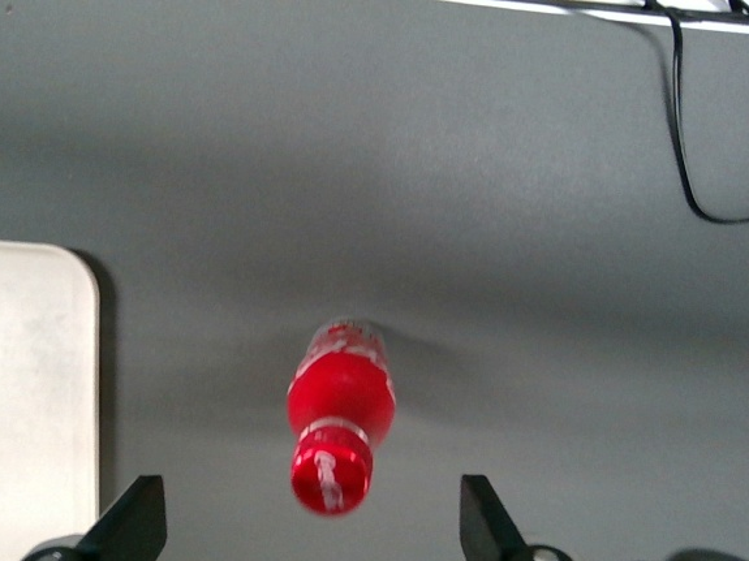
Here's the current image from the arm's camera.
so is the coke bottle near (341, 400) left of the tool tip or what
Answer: No
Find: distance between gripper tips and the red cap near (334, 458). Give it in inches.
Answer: 0.7 in
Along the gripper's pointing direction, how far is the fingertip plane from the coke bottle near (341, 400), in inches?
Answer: 2.0 in
